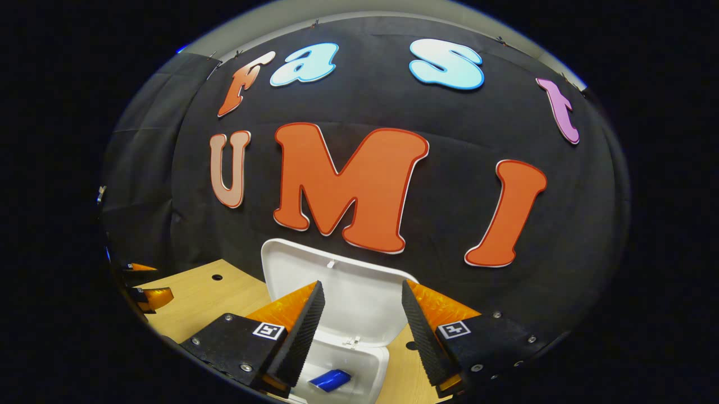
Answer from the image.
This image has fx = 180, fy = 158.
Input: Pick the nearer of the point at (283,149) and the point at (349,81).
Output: The point at (349,81).
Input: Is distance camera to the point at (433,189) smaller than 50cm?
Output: Yes.
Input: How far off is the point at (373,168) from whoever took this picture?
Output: 33.5cm.
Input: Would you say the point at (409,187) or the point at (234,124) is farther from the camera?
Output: The point at (234,124).
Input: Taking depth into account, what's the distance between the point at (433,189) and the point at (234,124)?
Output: 60.7cm.
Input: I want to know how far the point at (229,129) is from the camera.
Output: 42.3cm.
